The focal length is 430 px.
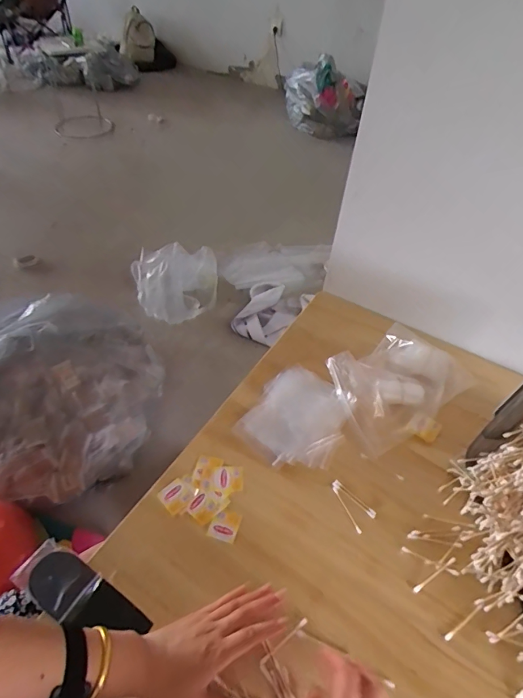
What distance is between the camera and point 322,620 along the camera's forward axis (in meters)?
0.53

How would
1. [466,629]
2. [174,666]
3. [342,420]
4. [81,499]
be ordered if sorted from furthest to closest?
[81,499] → [342,420] → [466,629] → [174,666]

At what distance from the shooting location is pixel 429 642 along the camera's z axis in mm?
516

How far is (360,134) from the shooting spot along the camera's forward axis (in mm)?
708

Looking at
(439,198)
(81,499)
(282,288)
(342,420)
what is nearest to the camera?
(342,420)

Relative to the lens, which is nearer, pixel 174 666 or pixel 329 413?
pixel 174 666

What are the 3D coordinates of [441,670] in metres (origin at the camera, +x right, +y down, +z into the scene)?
(0.209, 0.374, 0.497)

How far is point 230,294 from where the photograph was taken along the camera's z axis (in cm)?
166.5

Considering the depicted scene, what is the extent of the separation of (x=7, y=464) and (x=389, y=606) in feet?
3.06

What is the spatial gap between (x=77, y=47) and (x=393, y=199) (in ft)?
7.04

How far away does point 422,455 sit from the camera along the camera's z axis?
0.68 metres

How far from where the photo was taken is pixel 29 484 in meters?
1.08

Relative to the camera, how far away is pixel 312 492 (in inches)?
25.06

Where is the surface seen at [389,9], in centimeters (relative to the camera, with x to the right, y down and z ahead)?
(17.5, -46.2, 58.1)

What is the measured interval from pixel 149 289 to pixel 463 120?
110.9 centimetres

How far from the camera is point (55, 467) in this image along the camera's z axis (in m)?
1.09

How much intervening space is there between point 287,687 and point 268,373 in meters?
0.46

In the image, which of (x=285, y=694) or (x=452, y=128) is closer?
(x=285, y=694)

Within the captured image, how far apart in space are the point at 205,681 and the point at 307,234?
2.04 metres

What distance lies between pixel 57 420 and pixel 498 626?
1017 millimetres

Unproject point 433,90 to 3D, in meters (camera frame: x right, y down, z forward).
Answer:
(0.273, -0.411, 0.680)

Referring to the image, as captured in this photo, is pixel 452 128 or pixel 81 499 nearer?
pixel 452 128

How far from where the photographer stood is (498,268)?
2.657ft
